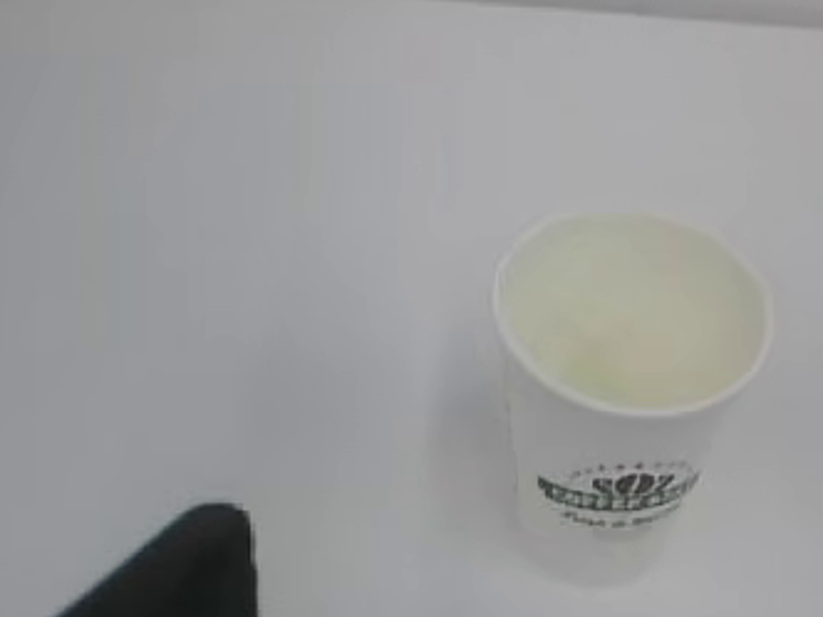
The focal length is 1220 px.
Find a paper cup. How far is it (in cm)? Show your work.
Pixel: (635, 323)
Opposite edges: (622, 213), (659, 548)
Span in pixels = √((659 - 622)² + (548 - 213)²) = 337 px
True span ≈ 12.0 cm
Depth = focal length × true span / span in pixels = 1220 × 12.0 / 337 = 43.4 cm
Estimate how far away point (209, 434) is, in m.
0.474
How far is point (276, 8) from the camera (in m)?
0.700
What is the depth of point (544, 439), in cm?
38.5
